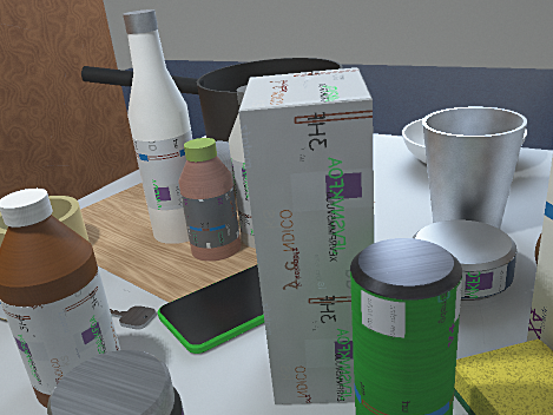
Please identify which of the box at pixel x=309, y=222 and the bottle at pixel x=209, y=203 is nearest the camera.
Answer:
The box.
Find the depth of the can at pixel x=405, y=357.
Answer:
0.269 m.
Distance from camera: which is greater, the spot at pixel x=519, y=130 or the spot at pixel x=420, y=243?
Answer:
The spot at pixel x=519, y=130.
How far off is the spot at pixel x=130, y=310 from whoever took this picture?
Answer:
0.487 m.
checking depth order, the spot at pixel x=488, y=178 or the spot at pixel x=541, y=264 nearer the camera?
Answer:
The spot at pixel x=541, y=264.
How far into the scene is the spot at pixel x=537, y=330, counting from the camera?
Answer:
0.385 m.
